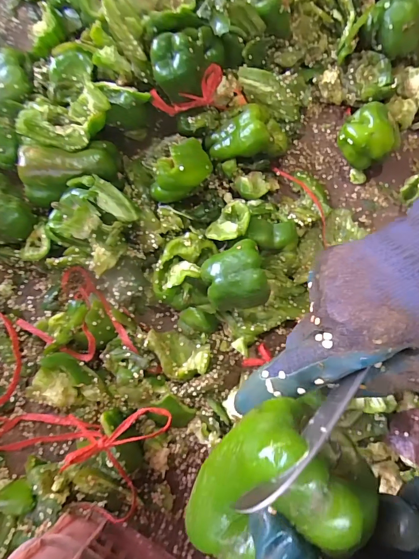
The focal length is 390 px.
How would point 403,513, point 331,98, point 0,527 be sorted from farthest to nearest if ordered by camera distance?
point 331,98 > point 0,527 > point 403,513

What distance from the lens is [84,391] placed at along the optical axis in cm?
43.6

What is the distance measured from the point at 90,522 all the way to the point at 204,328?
23.8 centimetres

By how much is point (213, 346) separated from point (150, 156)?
0.26m

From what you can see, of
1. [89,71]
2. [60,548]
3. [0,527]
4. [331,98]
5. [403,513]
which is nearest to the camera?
[403,513]

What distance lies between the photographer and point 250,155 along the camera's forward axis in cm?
50.3

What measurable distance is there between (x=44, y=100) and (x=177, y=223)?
0.804 feet

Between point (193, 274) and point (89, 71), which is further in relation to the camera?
point (89, 71)

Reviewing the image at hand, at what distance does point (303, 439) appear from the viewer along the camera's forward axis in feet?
0.55

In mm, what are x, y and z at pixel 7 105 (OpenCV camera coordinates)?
(-253, -217, 486)

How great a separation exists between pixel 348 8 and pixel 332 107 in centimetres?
12.1

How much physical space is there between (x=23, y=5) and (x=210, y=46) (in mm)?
314

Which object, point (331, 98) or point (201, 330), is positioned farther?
point (331, 98)

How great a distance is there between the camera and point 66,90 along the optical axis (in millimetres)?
492

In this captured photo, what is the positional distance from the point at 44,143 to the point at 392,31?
0.46m

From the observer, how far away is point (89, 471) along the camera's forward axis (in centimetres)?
40.8

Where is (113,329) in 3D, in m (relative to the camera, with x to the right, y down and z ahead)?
(-0.114, 0.059, 0.460)

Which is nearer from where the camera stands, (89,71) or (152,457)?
(152,457)

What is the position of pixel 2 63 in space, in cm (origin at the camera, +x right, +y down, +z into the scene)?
(-27.4, -28.5, 51.4)

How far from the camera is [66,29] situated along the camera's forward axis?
55.5 cm

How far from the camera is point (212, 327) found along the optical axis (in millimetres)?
472

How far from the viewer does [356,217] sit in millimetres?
517

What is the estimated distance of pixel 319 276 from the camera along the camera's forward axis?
0.21 m
